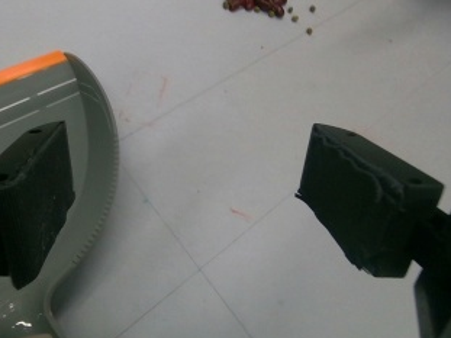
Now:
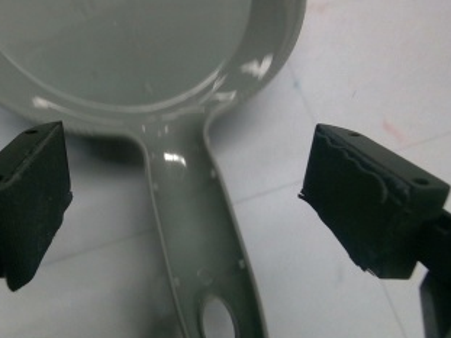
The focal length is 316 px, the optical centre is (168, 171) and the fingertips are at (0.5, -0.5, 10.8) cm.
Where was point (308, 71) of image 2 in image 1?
[153, 184]
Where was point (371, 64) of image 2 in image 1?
[206, 160]
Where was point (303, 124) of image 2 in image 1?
[162, 235]
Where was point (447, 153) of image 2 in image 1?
[288, 216]
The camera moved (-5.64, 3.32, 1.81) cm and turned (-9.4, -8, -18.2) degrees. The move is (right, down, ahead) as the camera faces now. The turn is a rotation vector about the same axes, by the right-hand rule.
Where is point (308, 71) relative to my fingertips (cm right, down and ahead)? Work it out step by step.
Match in image 1: (153, 184)
Lens distortion: small
With the camera's turn undone = (153, 184) rotated by (9.4, 8, 18.2) degrees = (202, 134)
Disparity in x = 202 − 308 = -106 px
Pixels from centre = 202 − 168 = 34 px
Depth = (focal length × move right − pixels from centre × move ahead) / disparity = (316 × (-5.64) − 34 × 1.81) / (-106) = (-1782.24 − 61.54) / (-106) = -1843.78 / (-106) = 17.4 cm
Right of the camera = (x − centre x) × depth / focal length = (308 − 168) × 17.4 / 316 = 7.7 cm
Down from the camera = (y − centre y) × depth / focal length = (71 − 171) × 17.4 / 316 = -5.5 cm
From the fingertips = (right, down, depth) − fingertips = (7.7, -5.5, 17.4) − (0.5, -0.5, 10.8) = (7.2, -5.0, 6.6) cm
Would closing now pinch that exact spot? no
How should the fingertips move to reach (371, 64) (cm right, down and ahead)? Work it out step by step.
Match in image 1: (206, 160)
Lens distortion: small
With the camera's turn undone = (206, 160) rotated by (9.4, 8, 18.2) degrees = (262, 127)
Disparity in x = 262 − 371 = -109 px
Pixels from centre = 262 − 168 = 94 px
Depth = (focal length × move right − pixels from centre × move ahead) / disparity = (316 × (-5.64) − 94 × 1.81) / (-109) = (-1782.24 − 170.14) / (-109) = -1952.38 / (-109) = 17.9 cm
Right of the camera ≈ 11.7 cm
Down from the camera ≈ -6.1 cm
From the fingertips = (right, down, depth) − fingertips = (11.7, -6.1, 17.9) − (0.5, -0.5, 10.8) = (11.2, -5.6, 7.1) cm
Would closing now pinch that exact spot? no
